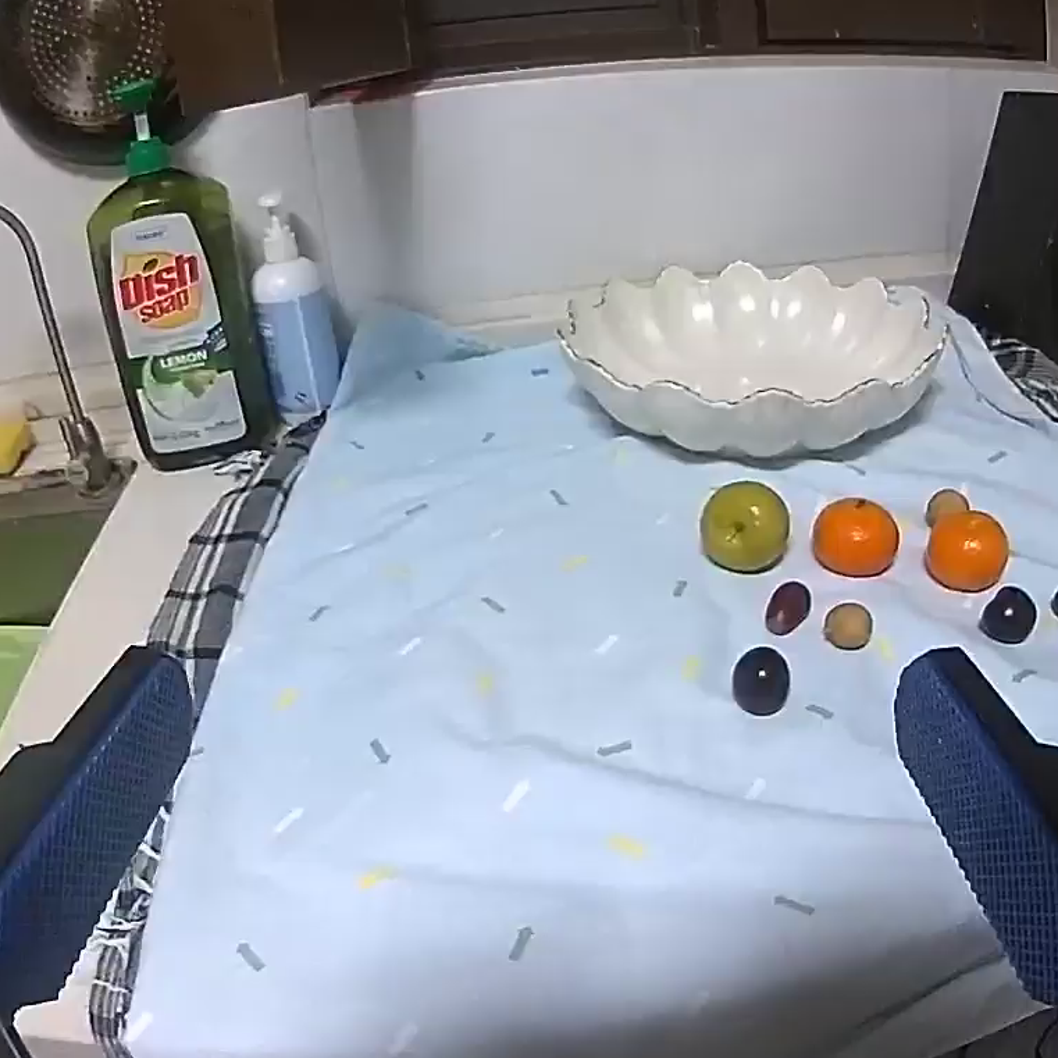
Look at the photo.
If this photo were cropped to just its left half, would most of the green apple survive the crop?
no

Cropping away the upper part of the picture bit by bit, which of the black knife block seen at (1036,277) or the green apple is the last to remain?
the green apple

Turn the image a quarter turn anticlockwise: which of the green apple or the black knife block seen at (1036,277) is then nearer the left-hand edge?
the black knife block

If you edit the photo so the green apple and the black knife block seen at (1036,277) trade places, would the black knife block seen at (1036,277) then be on the right or left of the green apple?
left

Would turning the camera right reduce the error in centring the black knife block seen at (1036,277)?
yes

